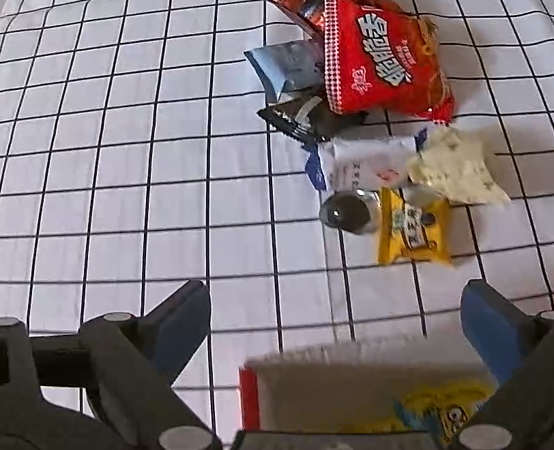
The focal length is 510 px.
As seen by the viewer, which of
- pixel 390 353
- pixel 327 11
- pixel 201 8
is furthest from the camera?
pixel 201 8

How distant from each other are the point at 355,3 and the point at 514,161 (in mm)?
177

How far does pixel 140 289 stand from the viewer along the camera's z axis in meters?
0.350

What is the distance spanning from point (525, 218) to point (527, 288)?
54 mm

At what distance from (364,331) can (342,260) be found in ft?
0.169

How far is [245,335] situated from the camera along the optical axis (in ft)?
1.086

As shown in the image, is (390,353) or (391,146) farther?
(391,146)

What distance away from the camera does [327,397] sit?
30.0 cm

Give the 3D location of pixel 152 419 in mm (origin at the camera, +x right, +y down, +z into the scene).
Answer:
(-19, 30, 72)

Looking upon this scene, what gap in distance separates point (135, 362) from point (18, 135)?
15.56 inches

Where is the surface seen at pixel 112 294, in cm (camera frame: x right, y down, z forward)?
(-11.8, 5.1, 35.0)

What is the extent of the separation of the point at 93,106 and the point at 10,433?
0.396m

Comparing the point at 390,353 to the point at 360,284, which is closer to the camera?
the point at 390,353

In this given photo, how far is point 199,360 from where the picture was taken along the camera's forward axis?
328 millimetres

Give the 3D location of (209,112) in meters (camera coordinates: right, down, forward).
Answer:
(-0.055, -0.089, 0.402)

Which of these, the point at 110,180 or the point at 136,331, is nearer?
the point at 136,331

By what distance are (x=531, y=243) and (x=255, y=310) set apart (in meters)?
0.200

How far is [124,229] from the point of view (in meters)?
0.369

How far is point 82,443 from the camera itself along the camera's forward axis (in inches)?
2.48

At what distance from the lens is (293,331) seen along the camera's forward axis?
32.9 cm

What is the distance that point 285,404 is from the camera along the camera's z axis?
30.3 centimetres

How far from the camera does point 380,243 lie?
328 millimetres

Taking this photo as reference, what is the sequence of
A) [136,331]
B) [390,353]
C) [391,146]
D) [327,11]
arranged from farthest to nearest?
[327,11] > [391,146] > [390,353] > [136,331]
